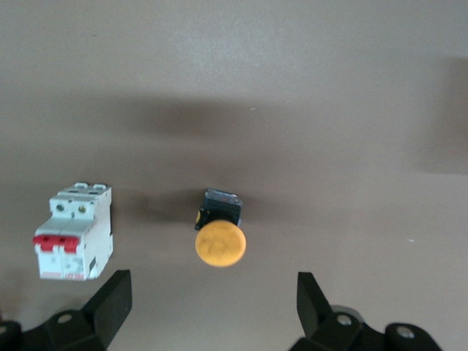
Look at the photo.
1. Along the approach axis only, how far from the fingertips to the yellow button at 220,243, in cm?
5.3 centimetres.
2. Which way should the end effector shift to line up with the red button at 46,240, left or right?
For the red button at 46,240, it's left.
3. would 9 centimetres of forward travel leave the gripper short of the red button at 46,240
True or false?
False
